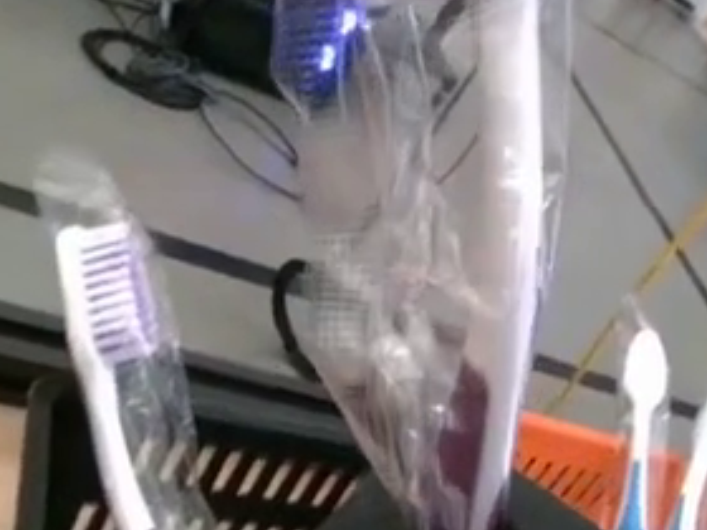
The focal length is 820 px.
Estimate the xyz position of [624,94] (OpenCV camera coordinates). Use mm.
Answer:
(1481, -922, 4548)

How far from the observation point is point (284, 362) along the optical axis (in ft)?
5.284

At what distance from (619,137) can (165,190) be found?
106.65 inches

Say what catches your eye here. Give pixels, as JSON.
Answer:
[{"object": "wrapped purple toothbrush", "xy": [438, 188]}]

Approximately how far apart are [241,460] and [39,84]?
1.865 meters

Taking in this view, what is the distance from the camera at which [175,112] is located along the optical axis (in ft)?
6.850

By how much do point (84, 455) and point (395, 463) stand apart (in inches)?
4.07

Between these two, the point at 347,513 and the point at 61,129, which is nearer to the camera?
the point at 347,513

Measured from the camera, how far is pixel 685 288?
2997 millimetres

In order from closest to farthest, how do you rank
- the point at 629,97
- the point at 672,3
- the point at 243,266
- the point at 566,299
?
1. the point at 243,266
2. the point at 566,299
3. the point at 629,97
4. the point at 672,3

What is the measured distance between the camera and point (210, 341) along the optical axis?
154.7 centimetres

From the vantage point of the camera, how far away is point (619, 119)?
4125mm

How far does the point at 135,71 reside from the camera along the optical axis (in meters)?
2.113

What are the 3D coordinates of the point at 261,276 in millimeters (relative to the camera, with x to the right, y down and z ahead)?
(-198, 27, 1767)

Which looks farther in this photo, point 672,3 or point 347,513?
point 672,3

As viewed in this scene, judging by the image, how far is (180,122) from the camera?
205.5cm

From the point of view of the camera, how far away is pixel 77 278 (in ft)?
0.542

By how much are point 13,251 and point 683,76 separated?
16.331 ft
